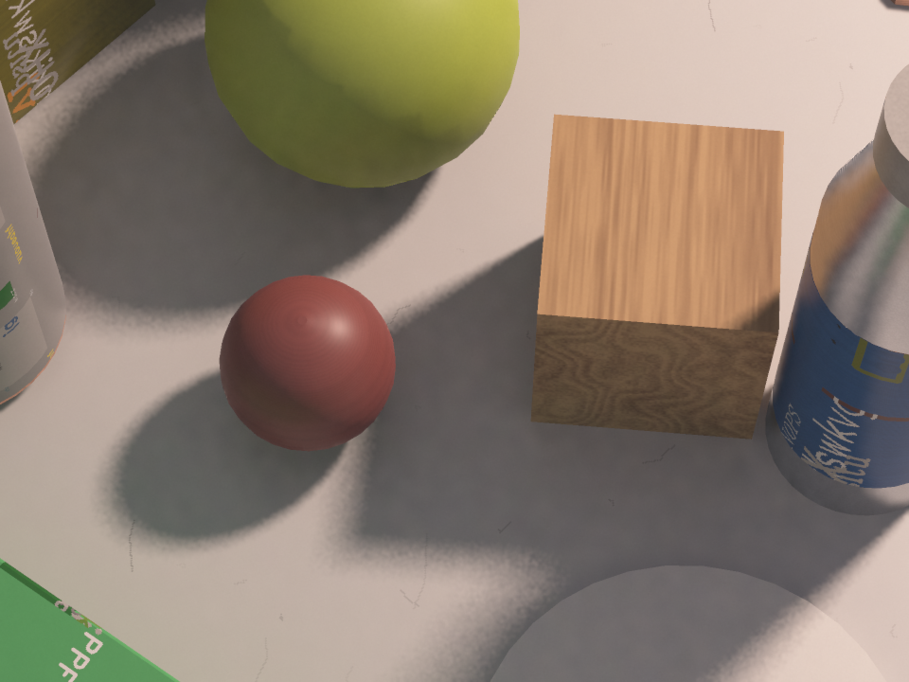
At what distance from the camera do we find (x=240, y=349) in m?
0.504

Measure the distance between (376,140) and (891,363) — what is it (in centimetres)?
13.2

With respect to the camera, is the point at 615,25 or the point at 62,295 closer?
the point at 62,295

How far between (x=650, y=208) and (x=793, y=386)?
5.0cm

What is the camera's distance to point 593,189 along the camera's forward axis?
1.649 ft

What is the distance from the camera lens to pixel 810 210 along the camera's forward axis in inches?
22.06

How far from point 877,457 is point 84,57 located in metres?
0.225

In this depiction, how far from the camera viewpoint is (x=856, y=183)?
439 millimetres

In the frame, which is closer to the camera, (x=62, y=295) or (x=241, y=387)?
(x=241, y=387)

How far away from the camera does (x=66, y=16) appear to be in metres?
0.561

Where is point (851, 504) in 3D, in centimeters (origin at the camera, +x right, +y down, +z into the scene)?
(9.0, 3.7, 51.7)

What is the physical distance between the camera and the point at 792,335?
1.603ft

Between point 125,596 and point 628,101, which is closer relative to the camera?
point 125,596

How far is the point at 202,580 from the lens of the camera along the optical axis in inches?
20.24

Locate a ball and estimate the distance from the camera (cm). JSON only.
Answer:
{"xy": [307, 363], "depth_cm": 49.8}

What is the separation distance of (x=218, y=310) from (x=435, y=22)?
0.295ft

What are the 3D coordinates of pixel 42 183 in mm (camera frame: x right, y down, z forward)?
(-102, -39, 565)

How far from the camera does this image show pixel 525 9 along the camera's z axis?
59.0 centimetres
